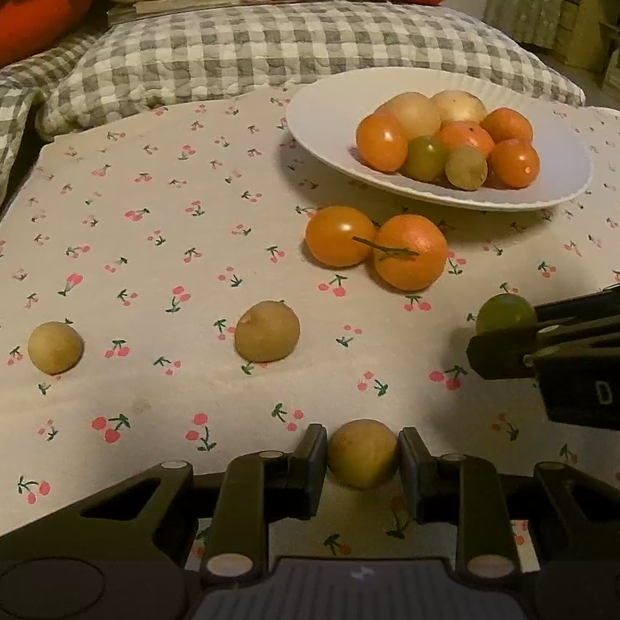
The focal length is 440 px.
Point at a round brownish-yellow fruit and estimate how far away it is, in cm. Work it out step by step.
Pixel: (362, 447)
Edges: (362, 419), (362, 489)
Apparent size = 489 - 419 = 70 px
Actual size ~ 2.3 cm
Distance from the camera = focal length * actual size / apparent size = 440 * 2.3 / 70 = 14.5 cm
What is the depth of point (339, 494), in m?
0.16
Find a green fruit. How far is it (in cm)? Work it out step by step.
Pixel: (508, 310)
Edges: (476, 316), (532, 306)
Apparent size = sqrt((532 - 476)**2 + (316 - 306)**2) = 57 px
Actual size ~ 2.3 cm
Distance from the camera = focal length * actual size / apparent size = 440 * 2.3 / 57 = 17.8 cm
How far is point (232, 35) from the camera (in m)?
0.34
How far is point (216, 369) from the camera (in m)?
0.19
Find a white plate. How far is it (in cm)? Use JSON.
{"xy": [323, 117], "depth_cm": 28.0}
